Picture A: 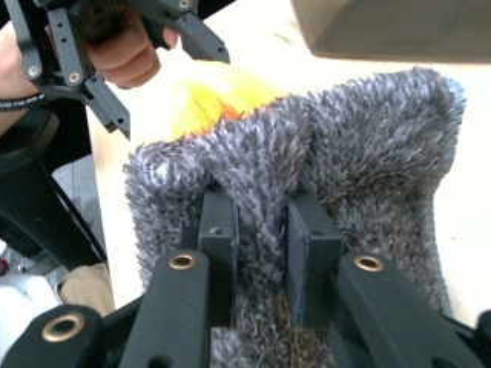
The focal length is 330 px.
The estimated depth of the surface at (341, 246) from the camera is 73 mm.
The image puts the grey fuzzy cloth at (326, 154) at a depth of 92 mm.
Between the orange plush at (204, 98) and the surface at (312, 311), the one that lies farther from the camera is the orange plush at (204, 98).
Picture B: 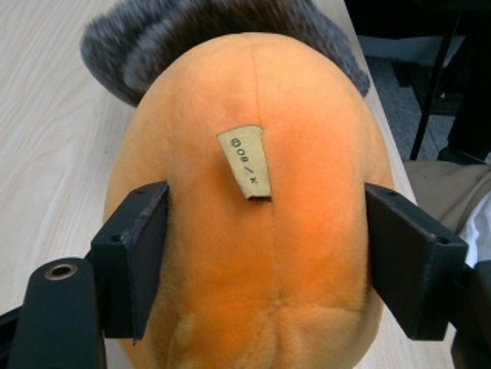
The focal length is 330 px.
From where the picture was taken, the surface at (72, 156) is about 226 mm away.
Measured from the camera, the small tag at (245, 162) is 82 mm away.
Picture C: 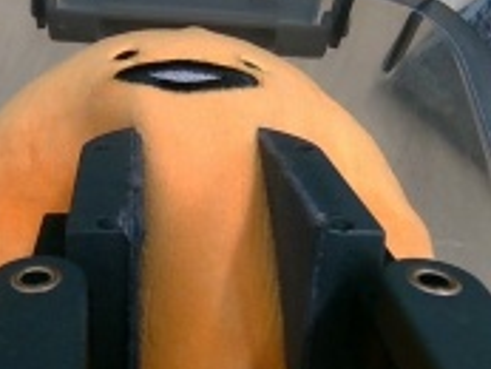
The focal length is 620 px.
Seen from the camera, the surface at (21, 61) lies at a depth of 194 mm.
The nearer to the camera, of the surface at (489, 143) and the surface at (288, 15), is the surface at (489, 143).
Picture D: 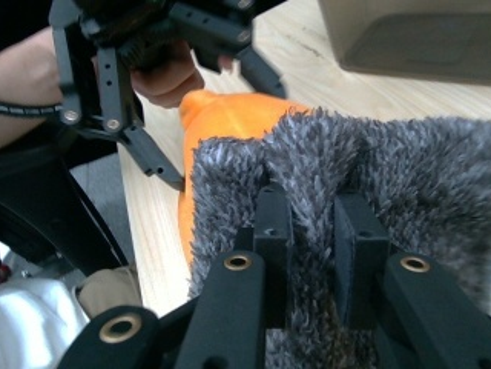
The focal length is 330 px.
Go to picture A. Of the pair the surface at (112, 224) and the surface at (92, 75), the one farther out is the surface at (112, 224).
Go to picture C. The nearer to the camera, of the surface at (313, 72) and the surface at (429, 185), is the surface at (429, 185).
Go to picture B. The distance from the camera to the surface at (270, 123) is 84 mm.
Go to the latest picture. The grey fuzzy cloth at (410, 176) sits 88 mm from the camera.
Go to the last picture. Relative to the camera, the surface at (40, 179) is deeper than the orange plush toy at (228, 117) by 292 mm.
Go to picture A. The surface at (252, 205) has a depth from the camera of 85 mm.
